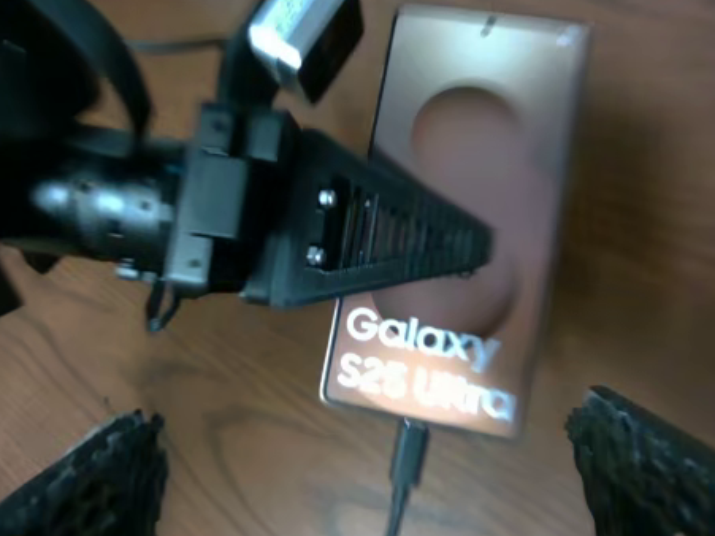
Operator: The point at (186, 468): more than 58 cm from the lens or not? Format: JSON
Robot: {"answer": false}
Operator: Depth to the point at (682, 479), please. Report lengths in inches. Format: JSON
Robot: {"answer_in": 2.6}
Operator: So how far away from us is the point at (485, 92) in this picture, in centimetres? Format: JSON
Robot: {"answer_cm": 21.3}
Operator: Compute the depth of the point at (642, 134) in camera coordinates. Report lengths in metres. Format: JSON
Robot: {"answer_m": 0.369}
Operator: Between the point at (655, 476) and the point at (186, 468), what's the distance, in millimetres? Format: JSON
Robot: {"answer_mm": 387}
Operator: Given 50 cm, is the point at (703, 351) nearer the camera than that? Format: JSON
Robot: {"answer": true}
